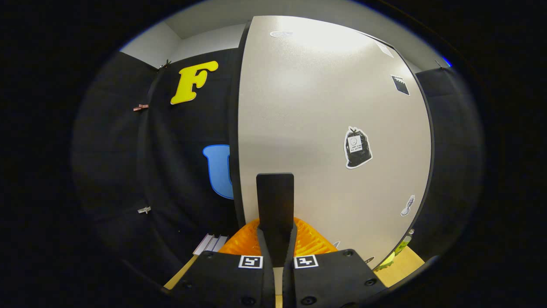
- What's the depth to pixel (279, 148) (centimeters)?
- 16.1 cm
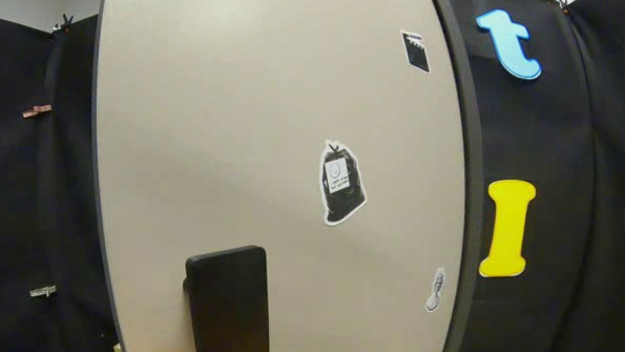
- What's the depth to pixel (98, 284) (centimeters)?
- 87.5 cm
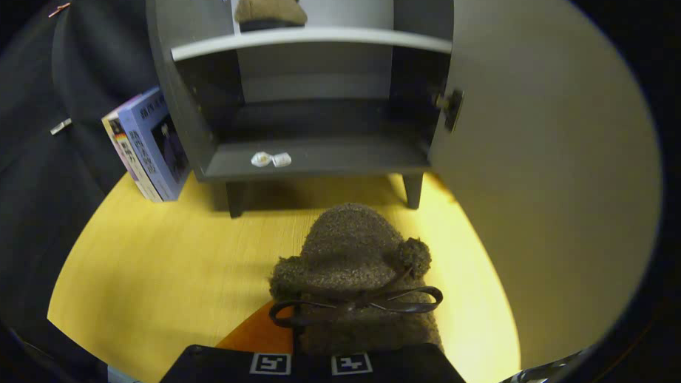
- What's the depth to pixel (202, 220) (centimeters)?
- 39.4 cm
